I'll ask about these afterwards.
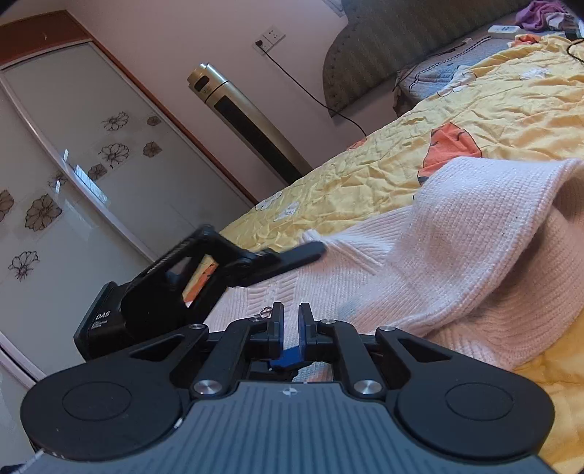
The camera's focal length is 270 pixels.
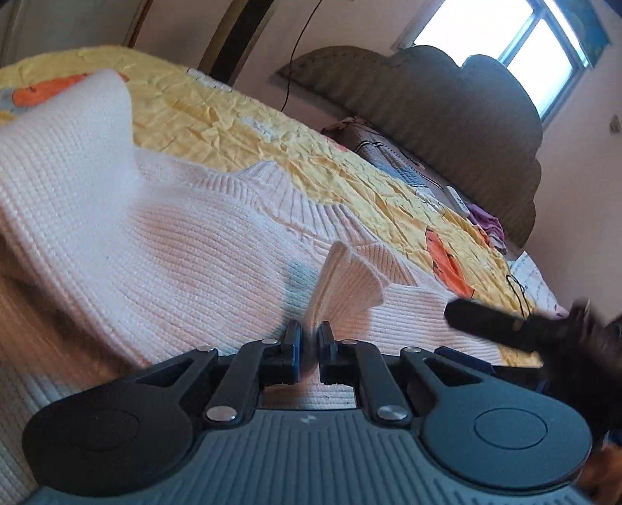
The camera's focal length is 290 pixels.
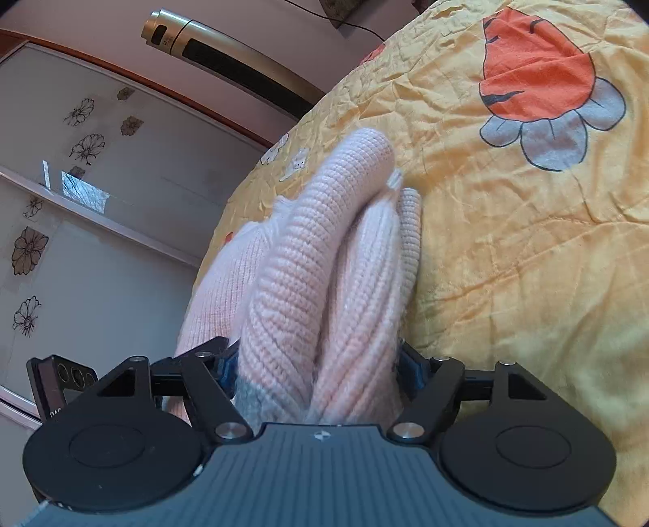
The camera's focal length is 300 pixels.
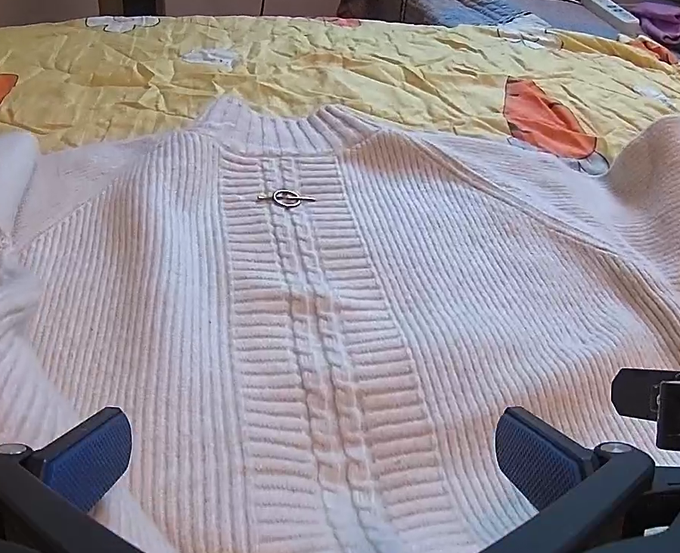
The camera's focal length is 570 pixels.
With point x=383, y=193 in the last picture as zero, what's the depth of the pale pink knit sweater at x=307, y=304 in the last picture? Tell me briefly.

Something like -8.8 centimetres.

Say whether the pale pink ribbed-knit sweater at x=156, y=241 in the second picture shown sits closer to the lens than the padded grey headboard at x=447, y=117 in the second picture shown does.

Yep

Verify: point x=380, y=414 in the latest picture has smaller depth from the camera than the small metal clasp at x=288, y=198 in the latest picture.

Yep

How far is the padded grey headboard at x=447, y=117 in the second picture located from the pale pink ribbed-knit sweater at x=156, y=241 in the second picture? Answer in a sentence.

My estimate is 145.9 centimetres.

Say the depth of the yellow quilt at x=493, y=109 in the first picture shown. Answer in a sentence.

The camera is 26.4 centimetres from the yellow quilt at x=493, y=109 in the first picture shown.

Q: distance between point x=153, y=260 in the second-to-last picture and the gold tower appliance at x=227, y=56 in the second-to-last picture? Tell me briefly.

Around 70.3 centimetres.

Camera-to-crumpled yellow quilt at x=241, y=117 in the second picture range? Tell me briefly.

Close to 38.0 centimetres.

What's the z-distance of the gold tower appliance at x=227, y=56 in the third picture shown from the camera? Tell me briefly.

Looks like 63.8 centimetres.

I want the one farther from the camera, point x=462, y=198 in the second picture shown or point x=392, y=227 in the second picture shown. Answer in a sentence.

That's point x=462, y=198 in the second picture shown.

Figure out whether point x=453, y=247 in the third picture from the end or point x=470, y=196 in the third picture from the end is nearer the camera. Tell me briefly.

Point x=453, y=247 in the third picture from the end.

